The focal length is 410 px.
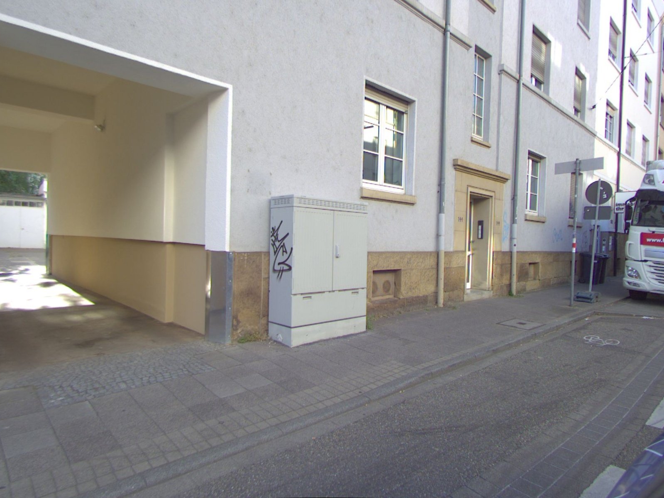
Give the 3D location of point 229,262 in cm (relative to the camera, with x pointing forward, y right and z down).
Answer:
(506, -126, 16)

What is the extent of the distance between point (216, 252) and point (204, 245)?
1.19ft

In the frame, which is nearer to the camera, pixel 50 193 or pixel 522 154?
pixel 522 154

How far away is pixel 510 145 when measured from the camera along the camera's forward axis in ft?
34.4

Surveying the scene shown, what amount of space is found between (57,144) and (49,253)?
326 cm

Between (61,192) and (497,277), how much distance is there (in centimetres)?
1179

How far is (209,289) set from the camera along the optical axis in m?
5.27

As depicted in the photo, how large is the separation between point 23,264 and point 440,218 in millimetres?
15140

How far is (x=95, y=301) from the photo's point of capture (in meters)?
7.74

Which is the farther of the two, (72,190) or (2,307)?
(72,190)

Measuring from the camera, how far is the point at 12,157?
11.7m

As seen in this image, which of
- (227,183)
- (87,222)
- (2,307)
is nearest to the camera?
(227,183)

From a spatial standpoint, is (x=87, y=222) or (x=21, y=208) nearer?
(x=87, y=222)

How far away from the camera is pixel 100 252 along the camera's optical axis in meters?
8.85

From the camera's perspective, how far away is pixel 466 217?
910cm

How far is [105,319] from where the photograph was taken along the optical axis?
20.6 ft

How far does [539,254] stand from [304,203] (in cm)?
942

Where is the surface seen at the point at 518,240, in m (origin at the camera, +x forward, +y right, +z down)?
(10.79, 4.87, -0.21)

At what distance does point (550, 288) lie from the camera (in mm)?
12117

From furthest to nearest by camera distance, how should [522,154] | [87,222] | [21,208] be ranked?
1. [21,208]
2. [522,154]
3. [87,222]

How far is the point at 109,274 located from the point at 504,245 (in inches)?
363

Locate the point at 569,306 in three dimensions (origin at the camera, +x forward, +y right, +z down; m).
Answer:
(8.95, 5.13, 1.18)

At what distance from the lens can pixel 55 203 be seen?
38.8ft
